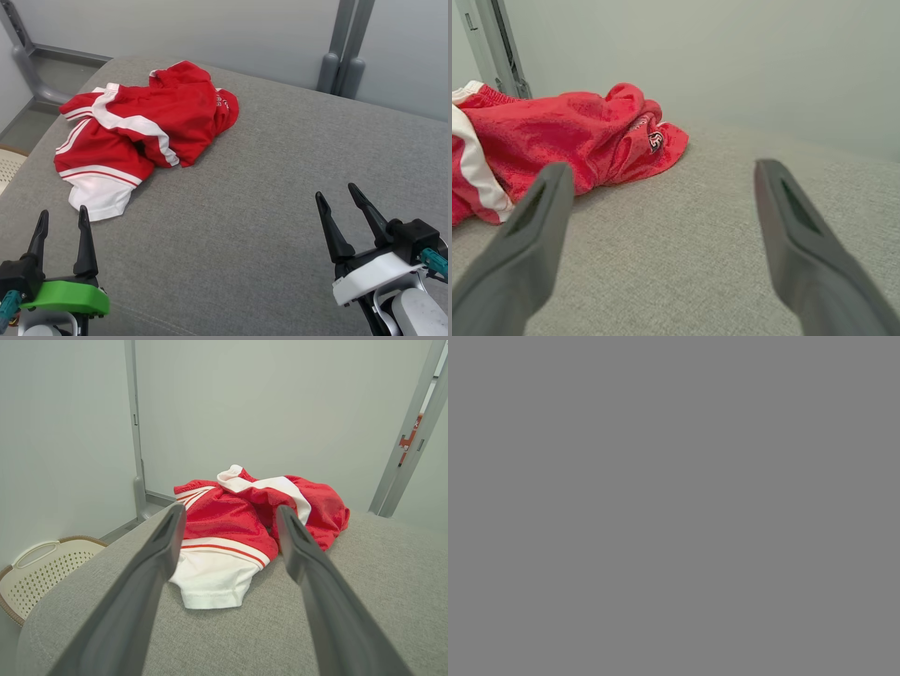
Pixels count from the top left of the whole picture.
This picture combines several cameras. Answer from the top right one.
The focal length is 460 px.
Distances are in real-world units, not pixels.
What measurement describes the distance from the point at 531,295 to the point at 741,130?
0.455m

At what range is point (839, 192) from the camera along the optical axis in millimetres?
376

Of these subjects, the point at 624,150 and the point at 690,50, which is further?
the point at 690,50

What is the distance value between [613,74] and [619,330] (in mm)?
830

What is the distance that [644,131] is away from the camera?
423 mm

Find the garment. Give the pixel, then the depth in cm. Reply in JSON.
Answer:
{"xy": [497, 163], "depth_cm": 37.7}

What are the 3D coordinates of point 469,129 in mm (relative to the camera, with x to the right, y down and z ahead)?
(-164, -31, 355)

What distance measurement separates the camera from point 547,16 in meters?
1.092

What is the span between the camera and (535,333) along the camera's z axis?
0.285 m

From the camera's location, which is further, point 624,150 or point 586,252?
point 624,150

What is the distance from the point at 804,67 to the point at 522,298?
2.452 ft

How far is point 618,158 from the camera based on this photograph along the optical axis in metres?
0.402

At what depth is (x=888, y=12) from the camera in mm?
648

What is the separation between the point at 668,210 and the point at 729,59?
53.4 cm

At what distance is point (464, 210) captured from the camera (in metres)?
0.388

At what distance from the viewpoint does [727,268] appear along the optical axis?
30.9 cm

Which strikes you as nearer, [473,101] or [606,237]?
[606,237]

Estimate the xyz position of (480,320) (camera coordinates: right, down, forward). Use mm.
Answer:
(-30, 24, 71)
